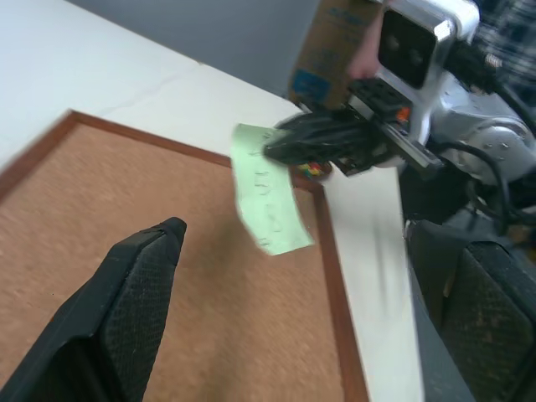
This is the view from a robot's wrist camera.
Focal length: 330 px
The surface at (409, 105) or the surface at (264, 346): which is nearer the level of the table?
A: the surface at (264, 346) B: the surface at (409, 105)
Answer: A: the surface at (264, 346)
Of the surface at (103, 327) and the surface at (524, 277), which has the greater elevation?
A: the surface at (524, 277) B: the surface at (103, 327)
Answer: A: the surface at (524, 277)
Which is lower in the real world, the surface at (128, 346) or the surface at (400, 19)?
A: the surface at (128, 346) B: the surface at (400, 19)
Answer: A: the surface at (128, 346)
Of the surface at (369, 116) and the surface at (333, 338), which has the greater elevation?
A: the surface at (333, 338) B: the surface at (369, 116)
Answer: B: the surface at (369, 116)
